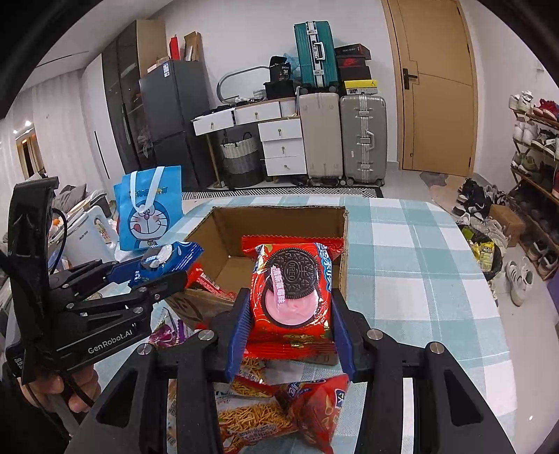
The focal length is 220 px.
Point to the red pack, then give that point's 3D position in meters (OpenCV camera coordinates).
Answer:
(291, 297), at (0.001, 0.028, 0.106)

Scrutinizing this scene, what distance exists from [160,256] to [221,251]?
6.63 inches

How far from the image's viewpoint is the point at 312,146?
1.579m

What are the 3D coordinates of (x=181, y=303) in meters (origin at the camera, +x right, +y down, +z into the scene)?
(-0.112, 0.064, 0.197)

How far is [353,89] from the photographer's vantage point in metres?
1.301

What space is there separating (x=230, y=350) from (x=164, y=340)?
0.598 feet

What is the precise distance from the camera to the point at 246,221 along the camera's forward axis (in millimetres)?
305

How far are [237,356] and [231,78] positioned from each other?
238.2 centimetres

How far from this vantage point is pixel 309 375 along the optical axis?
197 mm

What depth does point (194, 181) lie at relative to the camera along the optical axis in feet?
6.472

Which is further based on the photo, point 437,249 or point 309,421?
point 437,249

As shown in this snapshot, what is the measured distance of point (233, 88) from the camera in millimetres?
1707

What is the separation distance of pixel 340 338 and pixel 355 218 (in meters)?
0.378

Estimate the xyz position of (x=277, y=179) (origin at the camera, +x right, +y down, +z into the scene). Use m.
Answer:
(-0.111, -0.574, 1.907)

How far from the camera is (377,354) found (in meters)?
0.063

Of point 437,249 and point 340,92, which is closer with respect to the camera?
point 437,249

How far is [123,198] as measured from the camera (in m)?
0.523
